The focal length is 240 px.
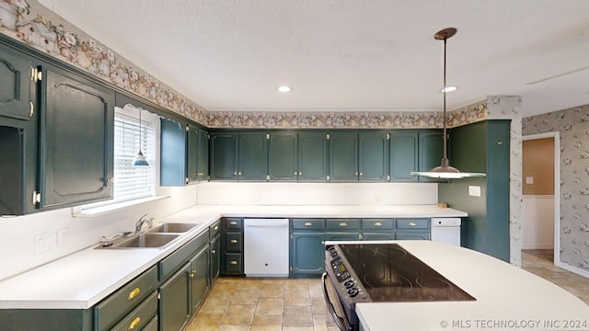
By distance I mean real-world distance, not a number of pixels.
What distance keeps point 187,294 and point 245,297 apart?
856 mm

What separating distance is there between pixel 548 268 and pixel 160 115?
577 cm

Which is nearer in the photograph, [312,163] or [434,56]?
[434,56]

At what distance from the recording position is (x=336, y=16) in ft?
4.66

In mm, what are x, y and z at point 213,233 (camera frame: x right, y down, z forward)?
(-999, 851, 3031)

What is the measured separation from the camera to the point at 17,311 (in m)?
1.17

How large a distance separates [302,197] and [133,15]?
10.1ft

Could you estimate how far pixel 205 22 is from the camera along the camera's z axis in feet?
4.88

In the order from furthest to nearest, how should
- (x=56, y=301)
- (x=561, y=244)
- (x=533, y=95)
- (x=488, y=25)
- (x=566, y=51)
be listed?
(x=561, y=244)
(x=533, y=95)
(x=566, y=51)
(x=488, y=25)
(x=56, y=301)

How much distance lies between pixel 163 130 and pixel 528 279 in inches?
138

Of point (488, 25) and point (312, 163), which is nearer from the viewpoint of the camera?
point (488, 25)

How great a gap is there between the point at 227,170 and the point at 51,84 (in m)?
2.50

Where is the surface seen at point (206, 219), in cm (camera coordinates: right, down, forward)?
(-105, 64, 292)

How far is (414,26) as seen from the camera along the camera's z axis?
1.52 metres

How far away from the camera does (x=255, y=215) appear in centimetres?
329

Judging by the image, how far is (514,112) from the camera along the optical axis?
117 inches

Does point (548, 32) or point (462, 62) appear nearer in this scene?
point (548, 32)

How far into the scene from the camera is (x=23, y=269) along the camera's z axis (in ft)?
4.66

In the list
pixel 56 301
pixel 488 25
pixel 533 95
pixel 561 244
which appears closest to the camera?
pixel 56 301

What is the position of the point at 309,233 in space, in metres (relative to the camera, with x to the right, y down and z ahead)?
(0.21, 0.93, 3.32)

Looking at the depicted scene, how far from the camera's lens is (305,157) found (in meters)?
3.72

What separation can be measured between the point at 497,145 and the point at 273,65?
9.35ft

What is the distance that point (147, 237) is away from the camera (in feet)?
7.67
